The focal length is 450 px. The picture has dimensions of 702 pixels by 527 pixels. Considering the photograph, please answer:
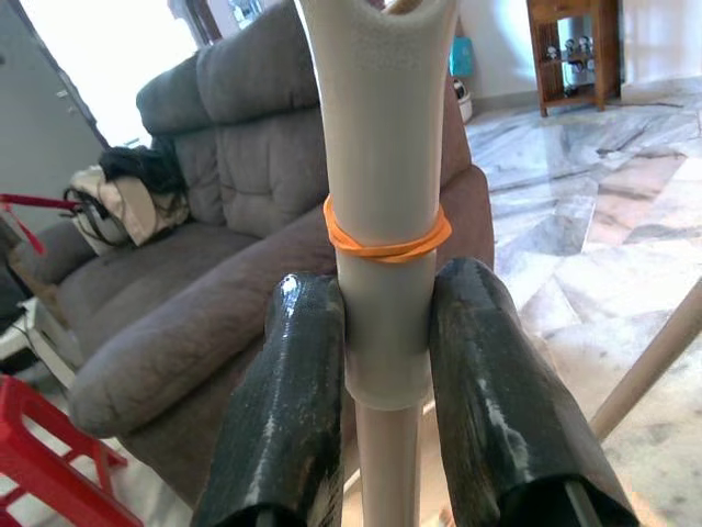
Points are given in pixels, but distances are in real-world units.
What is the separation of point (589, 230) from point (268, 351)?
1.526 meters

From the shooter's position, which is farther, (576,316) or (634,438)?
(576,316)

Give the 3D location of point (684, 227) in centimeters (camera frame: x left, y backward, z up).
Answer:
(-94.3, -124.1, 9.5)

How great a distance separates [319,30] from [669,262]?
4.492ft

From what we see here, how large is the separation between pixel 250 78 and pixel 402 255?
3.277 feet

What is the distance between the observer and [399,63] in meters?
0.064

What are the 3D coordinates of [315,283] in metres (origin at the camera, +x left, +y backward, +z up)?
(0.008, -0.097, -0.005)

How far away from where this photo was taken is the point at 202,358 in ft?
2.192

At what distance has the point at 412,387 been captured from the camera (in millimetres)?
105

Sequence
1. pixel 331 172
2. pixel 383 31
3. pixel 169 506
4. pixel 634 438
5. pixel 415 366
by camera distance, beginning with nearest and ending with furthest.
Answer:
pixel 383 31 → pixel 331 172 → pixel 415 366 → pixel 634 438 → pixel 169 506

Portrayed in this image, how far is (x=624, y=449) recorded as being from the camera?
81.3 centimetres

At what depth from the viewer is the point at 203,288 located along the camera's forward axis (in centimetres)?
79.6

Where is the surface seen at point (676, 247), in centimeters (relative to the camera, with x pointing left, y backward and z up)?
(-87.9, -118.8, 3.8)

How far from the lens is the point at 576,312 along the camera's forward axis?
44.27 inches

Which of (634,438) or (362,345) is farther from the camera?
(634,438)

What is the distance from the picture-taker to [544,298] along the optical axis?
1211 mm

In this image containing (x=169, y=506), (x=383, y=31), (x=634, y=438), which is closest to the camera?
(x=383, y=31)

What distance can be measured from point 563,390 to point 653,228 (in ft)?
4.911

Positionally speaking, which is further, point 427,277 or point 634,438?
point 634,438

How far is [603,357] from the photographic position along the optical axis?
98.4 cm

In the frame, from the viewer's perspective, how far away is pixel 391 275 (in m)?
0.083

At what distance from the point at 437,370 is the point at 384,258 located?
23mm

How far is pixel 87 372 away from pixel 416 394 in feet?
2.384
